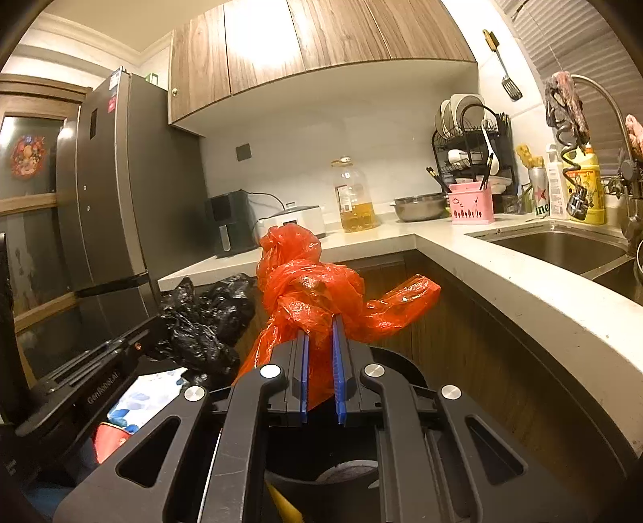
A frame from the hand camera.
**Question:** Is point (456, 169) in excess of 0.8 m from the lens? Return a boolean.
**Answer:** true

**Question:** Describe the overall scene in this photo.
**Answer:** This is a kitchen with a curved pale countertop, wood-grain cabinets and a tall dark metallic refrigerator on the left. A dish rack, a sink and various kitchen items sit along the counter. In the foreground, black gripper jaws are at a bright orange-red plastic bag, with a black plastic bag to its left.

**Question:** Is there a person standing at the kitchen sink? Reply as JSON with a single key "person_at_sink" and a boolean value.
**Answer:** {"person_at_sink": false}

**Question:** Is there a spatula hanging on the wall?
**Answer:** Yes, a dark slotted spatula hangs on the wall at the upper right.

